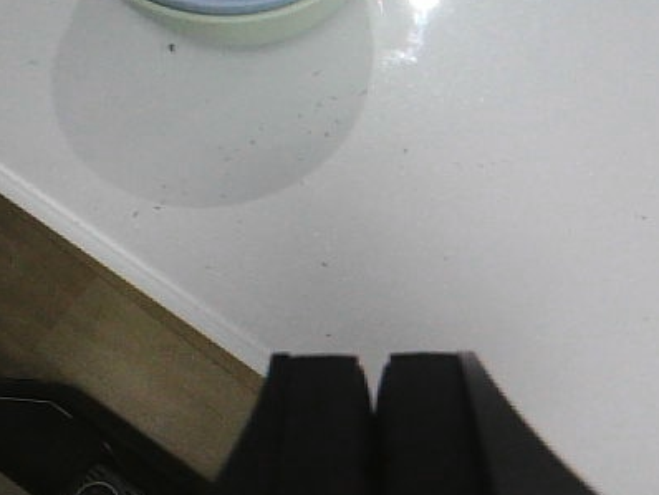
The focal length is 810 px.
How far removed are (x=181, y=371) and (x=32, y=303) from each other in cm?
22.7

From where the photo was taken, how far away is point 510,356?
0.33 metres

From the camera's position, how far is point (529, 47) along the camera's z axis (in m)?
0.36

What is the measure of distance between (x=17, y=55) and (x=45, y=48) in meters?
0.01

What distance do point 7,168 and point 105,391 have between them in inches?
31.79

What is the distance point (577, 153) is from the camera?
1.151ft

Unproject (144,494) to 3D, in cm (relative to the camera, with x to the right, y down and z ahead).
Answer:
(-21.0, 28.0, 96.4)

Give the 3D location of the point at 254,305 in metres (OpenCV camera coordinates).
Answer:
(-0.030, 0.023, 0.333)

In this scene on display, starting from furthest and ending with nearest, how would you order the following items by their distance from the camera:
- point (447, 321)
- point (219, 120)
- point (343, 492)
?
point (219, 120)
point (447, 321)
point (343, 492)

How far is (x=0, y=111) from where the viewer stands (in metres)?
0.35

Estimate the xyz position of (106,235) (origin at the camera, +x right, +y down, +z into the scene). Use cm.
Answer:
(-9.2, -0.5, 34.0)

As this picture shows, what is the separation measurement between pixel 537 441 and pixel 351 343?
237 millimetres

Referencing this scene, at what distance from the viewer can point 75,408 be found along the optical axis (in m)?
1.05

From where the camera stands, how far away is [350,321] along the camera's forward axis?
1.088 feet

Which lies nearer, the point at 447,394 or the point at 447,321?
the point at 447,394

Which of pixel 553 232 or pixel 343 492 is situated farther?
pixel 553 232

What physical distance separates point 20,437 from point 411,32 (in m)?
0.80

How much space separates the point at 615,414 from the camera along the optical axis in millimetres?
322

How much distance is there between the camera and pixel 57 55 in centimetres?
36.3

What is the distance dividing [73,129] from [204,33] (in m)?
0.07

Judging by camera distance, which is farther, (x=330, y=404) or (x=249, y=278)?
(x=249, y=278)

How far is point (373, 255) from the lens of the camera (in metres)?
0.34

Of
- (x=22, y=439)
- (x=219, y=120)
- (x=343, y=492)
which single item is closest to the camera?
(x=343, y=492)
